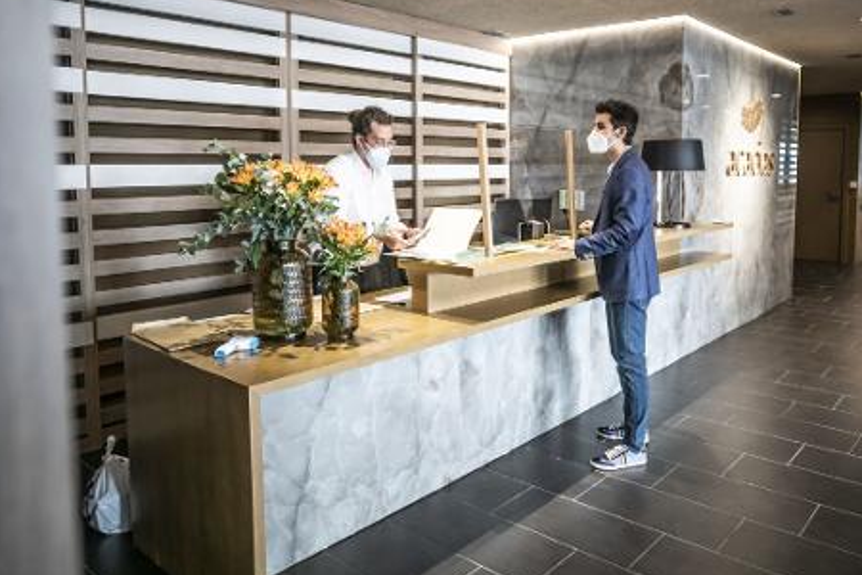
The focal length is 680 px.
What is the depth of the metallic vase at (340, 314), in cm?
277.5
